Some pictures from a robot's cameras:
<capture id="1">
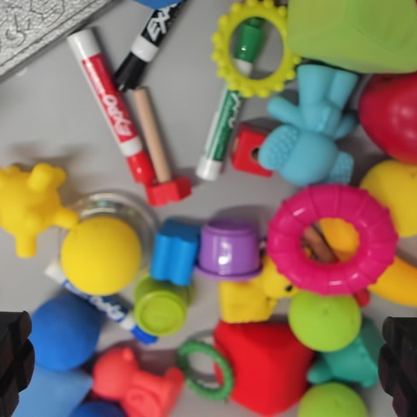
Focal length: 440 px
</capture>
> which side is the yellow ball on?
Left
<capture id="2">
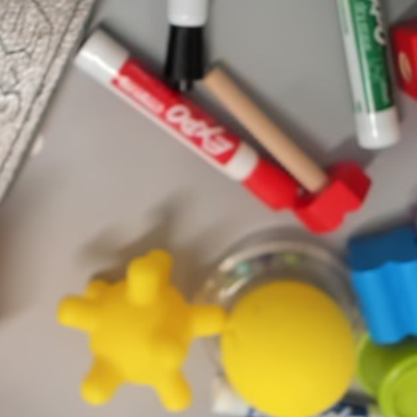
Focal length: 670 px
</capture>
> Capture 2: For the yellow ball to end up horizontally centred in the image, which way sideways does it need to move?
Left
